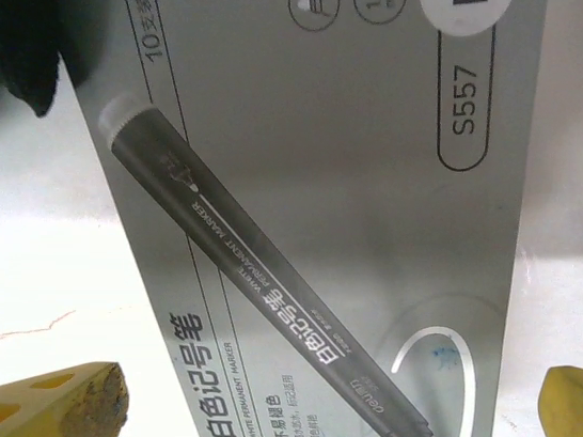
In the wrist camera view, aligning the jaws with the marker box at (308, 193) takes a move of 0.5cm left and 4.3cm up.
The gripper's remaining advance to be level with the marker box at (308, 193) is 0.7cm.
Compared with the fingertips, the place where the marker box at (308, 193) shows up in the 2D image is higher.
